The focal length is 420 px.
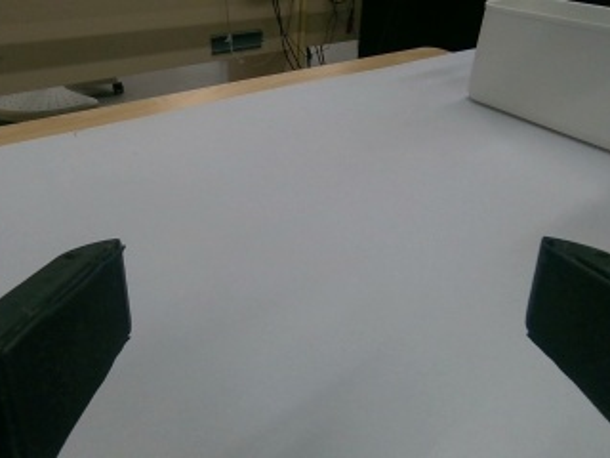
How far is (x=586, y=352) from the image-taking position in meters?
0.081

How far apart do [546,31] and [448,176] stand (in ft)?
0.569

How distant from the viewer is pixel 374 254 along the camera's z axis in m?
0.248

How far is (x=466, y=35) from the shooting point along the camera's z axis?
1188 millimetres

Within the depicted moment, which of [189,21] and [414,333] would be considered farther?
[189,21]

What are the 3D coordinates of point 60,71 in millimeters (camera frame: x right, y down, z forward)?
(-760, -488, 1237)

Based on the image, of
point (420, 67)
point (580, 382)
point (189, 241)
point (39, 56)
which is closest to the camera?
point (580, 382)

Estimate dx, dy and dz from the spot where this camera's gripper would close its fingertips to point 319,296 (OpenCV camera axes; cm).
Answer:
(0.3, 2.8, 10.5)

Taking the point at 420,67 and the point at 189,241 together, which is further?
the point at 420,67

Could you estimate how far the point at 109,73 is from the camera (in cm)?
132.2

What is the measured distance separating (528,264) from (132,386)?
0.225 metres

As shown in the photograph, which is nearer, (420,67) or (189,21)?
(420,67)

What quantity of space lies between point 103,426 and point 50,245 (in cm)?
12.7

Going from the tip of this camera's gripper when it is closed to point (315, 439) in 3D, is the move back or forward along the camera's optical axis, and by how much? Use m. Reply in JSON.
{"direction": "forward", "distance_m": 0.045}

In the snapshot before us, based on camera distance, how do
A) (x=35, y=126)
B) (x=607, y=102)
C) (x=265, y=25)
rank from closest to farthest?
(x=607, y=102), (x=35, y=126), (x=265, y=25)

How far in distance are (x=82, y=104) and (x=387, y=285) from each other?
182.2 cm

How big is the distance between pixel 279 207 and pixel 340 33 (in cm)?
167.6

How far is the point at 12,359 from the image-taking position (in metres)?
0.056

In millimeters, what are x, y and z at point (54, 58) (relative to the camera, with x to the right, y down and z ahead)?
(-759, -517, 1206)

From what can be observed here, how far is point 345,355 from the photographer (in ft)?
0.626

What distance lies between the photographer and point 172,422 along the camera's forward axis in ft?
0.523

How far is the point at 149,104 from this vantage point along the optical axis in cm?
46.4

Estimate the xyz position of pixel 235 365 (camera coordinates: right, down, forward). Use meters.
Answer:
(-0.031, 0.060, 0.182)

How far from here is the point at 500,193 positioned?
31.3cm

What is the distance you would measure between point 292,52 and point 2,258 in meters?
1.614

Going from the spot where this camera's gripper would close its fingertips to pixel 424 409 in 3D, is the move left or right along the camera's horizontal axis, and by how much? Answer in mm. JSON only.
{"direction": "right", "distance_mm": 45}

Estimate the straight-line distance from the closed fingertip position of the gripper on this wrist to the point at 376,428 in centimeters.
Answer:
9.1
